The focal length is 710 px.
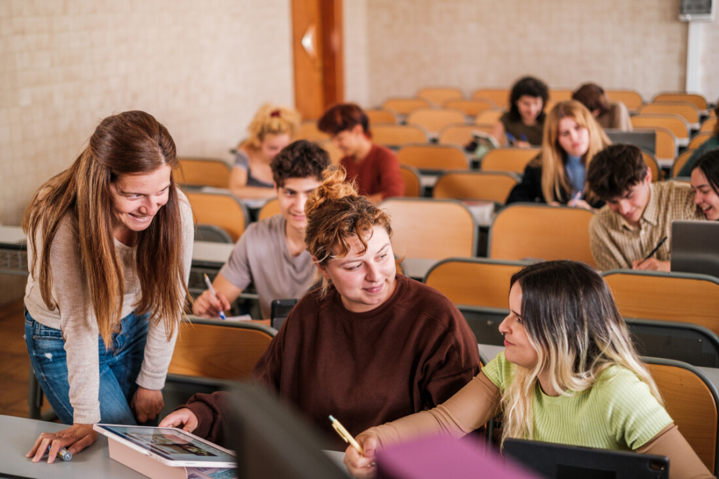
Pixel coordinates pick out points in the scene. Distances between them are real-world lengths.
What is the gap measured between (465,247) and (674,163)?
190 cm

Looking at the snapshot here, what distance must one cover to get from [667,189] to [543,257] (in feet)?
2.52

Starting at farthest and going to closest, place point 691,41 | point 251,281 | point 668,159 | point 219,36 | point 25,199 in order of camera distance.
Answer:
point 691,41, point 219,36, point 668,159, point 25,199, point 251,281

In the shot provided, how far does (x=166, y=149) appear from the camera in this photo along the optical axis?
65.4 inches

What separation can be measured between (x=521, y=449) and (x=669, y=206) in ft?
6.31

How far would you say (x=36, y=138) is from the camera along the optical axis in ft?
14.0

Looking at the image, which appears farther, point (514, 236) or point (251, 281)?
point (514, 236)

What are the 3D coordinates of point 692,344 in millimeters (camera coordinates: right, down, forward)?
(981, 308, 2080)

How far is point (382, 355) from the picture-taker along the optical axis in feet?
5.53

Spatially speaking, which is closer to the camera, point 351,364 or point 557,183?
point 351,364

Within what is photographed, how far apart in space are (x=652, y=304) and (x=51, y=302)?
184 cm

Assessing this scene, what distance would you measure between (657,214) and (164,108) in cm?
394

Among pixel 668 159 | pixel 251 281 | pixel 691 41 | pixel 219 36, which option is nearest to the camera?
pixel 251 281

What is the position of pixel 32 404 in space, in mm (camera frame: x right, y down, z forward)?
(-1217, 615, 2627)

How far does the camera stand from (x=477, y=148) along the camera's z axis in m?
5.34

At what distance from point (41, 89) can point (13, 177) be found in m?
0.57

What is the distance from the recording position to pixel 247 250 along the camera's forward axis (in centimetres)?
262

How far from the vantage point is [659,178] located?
4.40 metres

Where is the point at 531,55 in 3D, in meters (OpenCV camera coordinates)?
(2.24, -2.40, 9.20)

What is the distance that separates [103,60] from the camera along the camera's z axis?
188 inches

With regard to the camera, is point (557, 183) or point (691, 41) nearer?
point (557, 183)

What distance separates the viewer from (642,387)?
1383mm

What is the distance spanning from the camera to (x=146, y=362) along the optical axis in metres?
1.94
